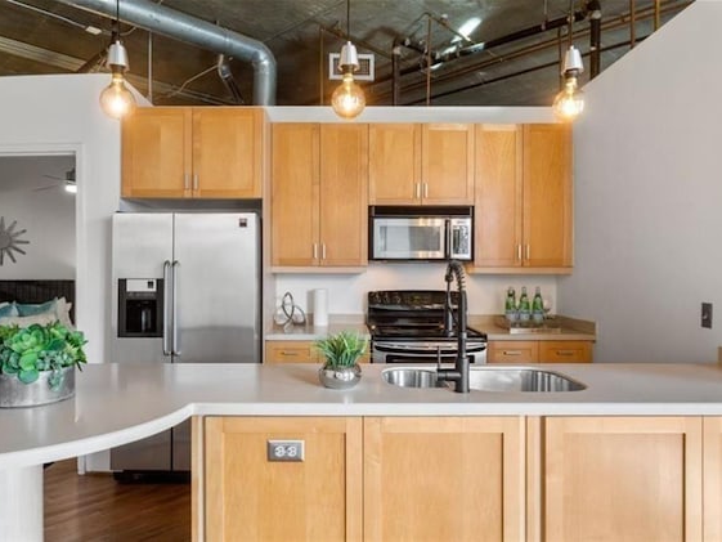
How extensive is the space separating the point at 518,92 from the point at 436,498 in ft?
14.8

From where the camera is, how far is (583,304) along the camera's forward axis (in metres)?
3.31

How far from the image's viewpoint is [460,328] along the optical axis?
1.57m

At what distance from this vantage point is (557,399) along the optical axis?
1450 millimetres

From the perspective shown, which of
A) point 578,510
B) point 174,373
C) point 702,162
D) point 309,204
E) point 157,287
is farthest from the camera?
point 309,204

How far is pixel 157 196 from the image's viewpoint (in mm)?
3108

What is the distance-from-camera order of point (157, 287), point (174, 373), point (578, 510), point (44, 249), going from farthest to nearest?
1. point (44, 249)
2. point (157, 287)
3. point (174, 373)
4. point (578, 510)

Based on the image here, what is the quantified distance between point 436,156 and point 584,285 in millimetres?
1421

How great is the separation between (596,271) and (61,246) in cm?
635

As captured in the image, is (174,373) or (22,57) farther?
(22,57)

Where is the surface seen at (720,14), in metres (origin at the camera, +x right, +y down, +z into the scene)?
(1.57, -1.12, 2.03)

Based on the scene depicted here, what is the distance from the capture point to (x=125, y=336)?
112 inches

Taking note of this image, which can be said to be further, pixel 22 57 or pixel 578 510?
pixel 22 57

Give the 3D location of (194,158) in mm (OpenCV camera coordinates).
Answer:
(-1167, -786, 3123)

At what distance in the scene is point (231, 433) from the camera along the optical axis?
1.42 m

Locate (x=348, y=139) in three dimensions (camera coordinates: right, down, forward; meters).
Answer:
(-0.10, -1.00, 3.41)

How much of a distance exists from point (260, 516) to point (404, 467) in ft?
1.60

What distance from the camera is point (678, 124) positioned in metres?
2.29

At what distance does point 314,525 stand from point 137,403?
682mm

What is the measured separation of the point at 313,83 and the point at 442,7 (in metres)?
1.75

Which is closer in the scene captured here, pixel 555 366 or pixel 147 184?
pixel 555 366

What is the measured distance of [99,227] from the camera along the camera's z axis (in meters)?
2.98

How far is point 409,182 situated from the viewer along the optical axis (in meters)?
3.41
